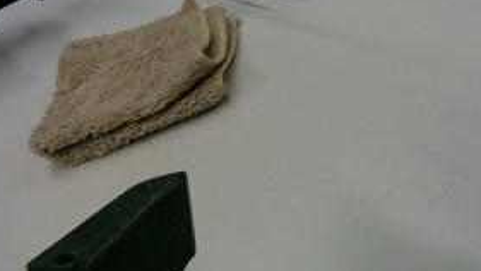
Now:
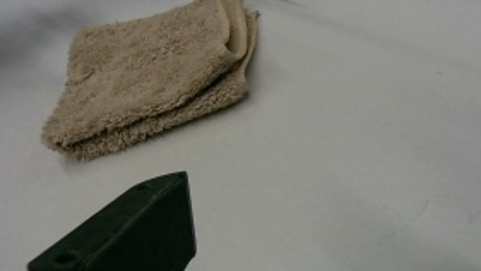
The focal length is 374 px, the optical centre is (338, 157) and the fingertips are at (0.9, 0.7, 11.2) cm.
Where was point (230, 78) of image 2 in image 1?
[209, 82]
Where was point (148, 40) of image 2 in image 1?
[132, 49]
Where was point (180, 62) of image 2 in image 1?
[163, 69]
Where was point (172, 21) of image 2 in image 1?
[156, 31]
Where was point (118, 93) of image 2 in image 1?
[103, 100]
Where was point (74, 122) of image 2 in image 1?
[60, 129]
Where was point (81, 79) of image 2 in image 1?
[69, 89]
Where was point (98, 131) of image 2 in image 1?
[83, 136]
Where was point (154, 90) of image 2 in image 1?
[137, 95]
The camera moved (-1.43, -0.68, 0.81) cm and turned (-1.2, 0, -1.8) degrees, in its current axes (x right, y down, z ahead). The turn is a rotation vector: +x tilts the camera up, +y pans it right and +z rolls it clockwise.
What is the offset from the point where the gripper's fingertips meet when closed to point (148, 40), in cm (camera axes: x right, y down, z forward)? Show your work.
Same point in image 1: (132, 49)
Lens distortion: small
Corrected for the turn = (132, 49) rotated by (1.2, 0, 1.8) degrees = (134, 34)
Disparity in x = 134 − 148 = -14 px
Pixels from centre = 134 − 338 = -204 px
Depth = (focal length × move right − pixels from centre × move ahead) / disparity = (374 × (-1.43) − (-204) × 0.81) / (-14) = (-534.82 − (-165.24)) / (-14) = -369.58 / (-14) = 26.4 cm
Right of the camera ≈ -13.6 cm
Down from the camera ≈ -8.4 cm
From the fingertips = (right, down, depth) − fingertips = (-13.6, -8.4, 26.4) − (0.9, 0.7, 11.2) = (-14.5, -9.1, 15.2) cm
Is that point where the fingertips would close? no
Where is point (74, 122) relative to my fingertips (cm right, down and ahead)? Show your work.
Same point in image 1: (60, 129)
Lens distortion: small, but the shift is too small to rely on once the turn is undone
Estimated depth ≈ 21.7 cm
Right of the camera ≈ -15.5 cm
Down from the camera ≈ -2.0 cm
From the fingertips = (right, down, depth) − fingertips = (-15.5, -2.0, 21.7) − (0.9, 0.7, 11.2) = (-16.4, -2.7, 10.5) cm
Is that point where the fingertips would close? no
